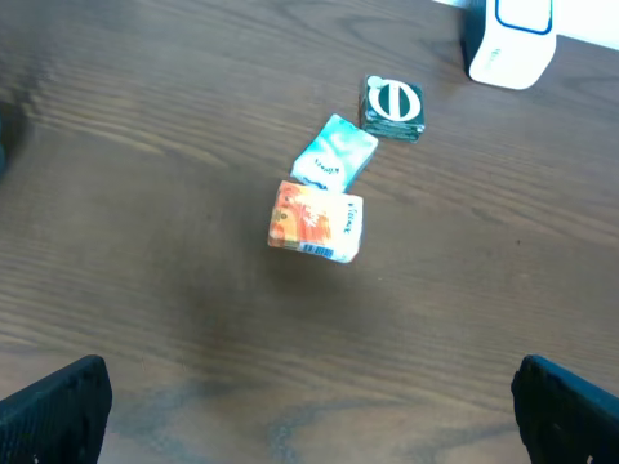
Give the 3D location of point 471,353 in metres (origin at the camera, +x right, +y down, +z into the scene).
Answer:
(0.135, 0.102, 0.348)

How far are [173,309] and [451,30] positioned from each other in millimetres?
494

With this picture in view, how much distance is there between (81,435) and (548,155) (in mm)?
520

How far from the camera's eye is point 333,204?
0.35m

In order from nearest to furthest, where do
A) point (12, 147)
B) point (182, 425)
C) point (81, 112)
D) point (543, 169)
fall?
point (182, 425)
point (12, 147)
point (81, 112)
point (543, 169)

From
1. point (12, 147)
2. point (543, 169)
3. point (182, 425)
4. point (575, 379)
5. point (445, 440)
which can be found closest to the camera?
point (575, 379)

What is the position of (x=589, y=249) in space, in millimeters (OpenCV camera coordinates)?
(286, 18, 424)

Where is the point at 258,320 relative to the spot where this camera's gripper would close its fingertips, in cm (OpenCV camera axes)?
(-3.9, 3.5, 23.1)

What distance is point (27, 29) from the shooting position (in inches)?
16.33

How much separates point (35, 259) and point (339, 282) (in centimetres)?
23.8

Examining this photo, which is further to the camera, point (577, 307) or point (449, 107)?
point (449, 107)

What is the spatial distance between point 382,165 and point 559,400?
0.36 metres

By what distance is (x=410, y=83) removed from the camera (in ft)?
1.59

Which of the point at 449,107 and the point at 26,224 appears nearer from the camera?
the point at 26,224

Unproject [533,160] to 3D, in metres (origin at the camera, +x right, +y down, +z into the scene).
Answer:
(0.250, -0.080, 0.466)

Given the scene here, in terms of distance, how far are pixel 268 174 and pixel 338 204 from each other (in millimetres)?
78

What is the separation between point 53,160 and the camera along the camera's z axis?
0.35m

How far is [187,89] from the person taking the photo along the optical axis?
0.42 metres

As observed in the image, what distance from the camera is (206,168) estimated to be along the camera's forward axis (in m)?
0.38

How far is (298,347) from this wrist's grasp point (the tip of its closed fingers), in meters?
0.23

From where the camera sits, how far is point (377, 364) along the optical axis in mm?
329

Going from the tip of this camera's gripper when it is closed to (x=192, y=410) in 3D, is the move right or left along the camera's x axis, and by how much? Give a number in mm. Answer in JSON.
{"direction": "left", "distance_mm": 80}

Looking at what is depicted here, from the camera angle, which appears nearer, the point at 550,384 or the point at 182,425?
the point at 550,384

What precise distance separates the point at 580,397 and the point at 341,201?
0.29 m

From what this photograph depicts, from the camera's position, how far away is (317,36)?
49.2 cm

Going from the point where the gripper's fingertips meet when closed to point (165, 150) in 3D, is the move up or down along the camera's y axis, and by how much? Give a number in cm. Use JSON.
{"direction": "up", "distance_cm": 10.8}

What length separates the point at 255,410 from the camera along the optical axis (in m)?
0.30
